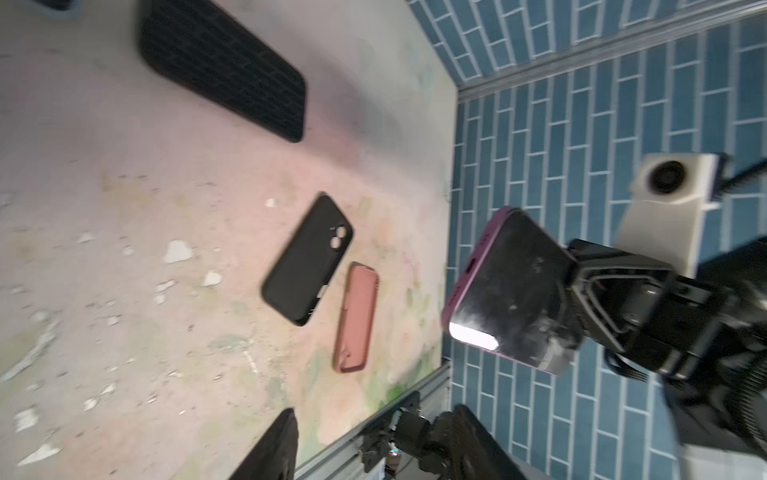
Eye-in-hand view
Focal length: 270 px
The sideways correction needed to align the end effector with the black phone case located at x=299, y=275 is 87 mm to the left.
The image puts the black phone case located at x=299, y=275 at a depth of 329 mm.
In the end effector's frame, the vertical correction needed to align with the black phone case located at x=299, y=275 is 74 mm down.
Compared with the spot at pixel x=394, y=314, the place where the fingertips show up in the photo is lower.
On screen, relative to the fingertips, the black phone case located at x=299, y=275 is higher.
